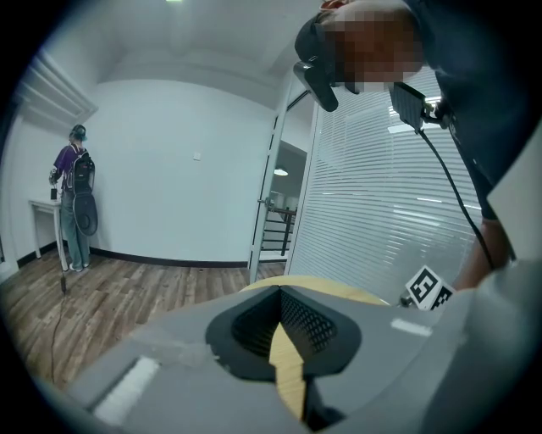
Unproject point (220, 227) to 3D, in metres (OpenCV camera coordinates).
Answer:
(-0.680, 0.127, 1.580)

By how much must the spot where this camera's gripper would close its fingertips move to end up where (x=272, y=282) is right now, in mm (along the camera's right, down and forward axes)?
(-12, 192, 342)

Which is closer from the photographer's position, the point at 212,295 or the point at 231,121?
the point at 212,295

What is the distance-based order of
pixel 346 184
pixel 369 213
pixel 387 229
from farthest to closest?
pixel 346 184 → pixel 369 213 → pixel 387 229

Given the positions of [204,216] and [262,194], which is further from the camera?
[262,194]

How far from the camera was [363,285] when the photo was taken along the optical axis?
50.7 cm

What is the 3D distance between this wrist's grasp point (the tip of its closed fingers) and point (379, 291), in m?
0.65

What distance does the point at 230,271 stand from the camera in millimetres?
1621

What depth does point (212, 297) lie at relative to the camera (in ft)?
3.52

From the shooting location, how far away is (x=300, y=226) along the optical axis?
3.081 feet

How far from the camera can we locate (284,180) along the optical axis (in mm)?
2046

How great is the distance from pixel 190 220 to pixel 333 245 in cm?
152.9

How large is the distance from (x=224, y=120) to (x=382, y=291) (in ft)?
7.09

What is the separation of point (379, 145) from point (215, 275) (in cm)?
192.0

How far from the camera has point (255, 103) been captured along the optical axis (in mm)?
1484

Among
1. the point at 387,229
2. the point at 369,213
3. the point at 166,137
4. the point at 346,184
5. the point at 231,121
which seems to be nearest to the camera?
the point at 387,229

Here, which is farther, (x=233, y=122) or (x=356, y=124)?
(x=233, y=122)

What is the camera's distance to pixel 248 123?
1507 millimetres

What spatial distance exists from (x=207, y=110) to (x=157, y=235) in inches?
65.89

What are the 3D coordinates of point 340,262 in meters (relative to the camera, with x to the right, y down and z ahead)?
(0.370, 0.248, 0.642)

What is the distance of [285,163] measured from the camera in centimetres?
201.1

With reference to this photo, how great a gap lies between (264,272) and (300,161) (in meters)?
1.94

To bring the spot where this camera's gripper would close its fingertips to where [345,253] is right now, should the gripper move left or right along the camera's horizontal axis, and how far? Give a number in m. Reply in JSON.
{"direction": "right", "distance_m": 0.383}

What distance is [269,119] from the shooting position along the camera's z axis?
1.62 m

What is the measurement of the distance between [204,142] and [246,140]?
1.798ft

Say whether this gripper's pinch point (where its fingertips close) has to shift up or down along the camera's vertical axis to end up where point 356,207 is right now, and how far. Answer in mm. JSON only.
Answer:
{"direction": "up", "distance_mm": 108}

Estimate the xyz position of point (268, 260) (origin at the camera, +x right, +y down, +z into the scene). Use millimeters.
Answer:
(-72, 716, 2069)
